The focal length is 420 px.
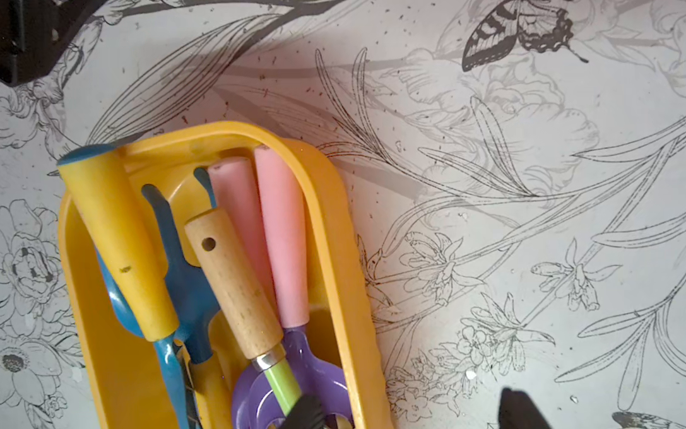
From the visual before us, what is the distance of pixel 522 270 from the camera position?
0.776 ft

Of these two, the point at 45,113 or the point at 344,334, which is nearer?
the point at 344,334

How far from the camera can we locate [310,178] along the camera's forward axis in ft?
0.681

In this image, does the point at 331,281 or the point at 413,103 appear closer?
the point at 331,281

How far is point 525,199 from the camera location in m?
0.229

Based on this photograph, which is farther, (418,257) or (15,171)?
(15,171)

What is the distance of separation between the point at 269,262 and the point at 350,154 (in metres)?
0.077

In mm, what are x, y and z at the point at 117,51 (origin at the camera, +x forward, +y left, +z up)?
(319, 153, 108)

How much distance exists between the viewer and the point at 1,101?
14.49 inches

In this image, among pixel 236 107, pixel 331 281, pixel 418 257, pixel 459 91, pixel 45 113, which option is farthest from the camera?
pixel 45 113

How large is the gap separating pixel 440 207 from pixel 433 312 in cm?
6.1

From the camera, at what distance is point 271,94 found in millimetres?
279

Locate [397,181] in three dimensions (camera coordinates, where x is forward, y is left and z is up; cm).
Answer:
(25.6, -3.5, 1.9)

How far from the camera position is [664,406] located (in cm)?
22.0

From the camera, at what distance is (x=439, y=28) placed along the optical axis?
9.06 inches

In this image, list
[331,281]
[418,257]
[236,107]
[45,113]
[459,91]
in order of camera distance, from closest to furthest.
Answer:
[331,281] < [459,91] < [418,257] < [236,107] < [45,113]

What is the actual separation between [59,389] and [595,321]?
410 mm

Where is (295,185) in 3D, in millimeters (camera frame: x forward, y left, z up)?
(255, 26, 17)

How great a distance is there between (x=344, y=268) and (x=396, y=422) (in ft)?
0.396

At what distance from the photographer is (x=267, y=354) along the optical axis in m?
0.253

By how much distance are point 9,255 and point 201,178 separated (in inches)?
8.17

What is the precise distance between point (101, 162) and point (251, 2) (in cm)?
12.5

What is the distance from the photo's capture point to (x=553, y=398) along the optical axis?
0.243 meters
